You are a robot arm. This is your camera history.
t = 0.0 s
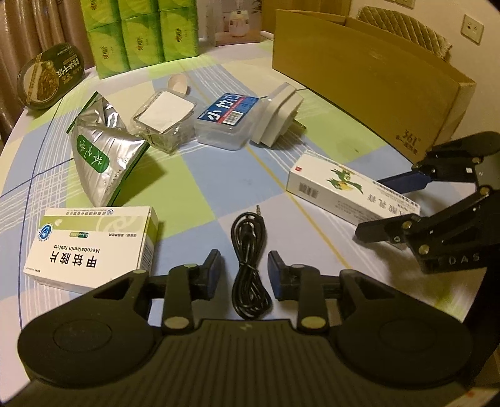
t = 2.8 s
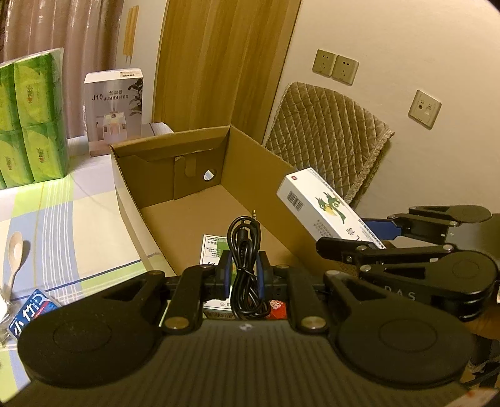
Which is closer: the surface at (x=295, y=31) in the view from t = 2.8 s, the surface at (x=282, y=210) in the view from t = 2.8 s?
the surface at (x=282, y=210) in the view from t = 2.8 s
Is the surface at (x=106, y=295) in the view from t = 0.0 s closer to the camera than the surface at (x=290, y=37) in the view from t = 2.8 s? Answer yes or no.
yes
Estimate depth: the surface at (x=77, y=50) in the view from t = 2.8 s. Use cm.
approx. 81.5 cm
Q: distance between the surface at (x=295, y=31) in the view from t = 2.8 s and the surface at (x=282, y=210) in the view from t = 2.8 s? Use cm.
approx. 77.4 cm
